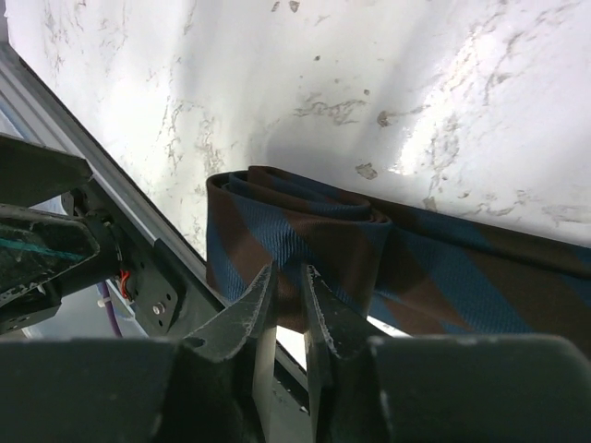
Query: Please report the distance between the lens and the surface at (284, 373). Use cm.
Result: roughly 26.2 cm
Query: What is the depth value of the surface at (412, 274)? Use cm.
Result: roughly 16.1 cm
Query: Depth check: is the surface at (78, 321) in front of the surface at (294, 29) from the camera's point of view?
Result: no
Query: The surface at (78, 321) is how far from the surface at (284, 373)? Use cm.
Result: roughly 34.4 cm
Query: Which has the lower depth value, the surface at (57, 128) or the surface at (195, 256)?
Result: the surface at (195, 256)
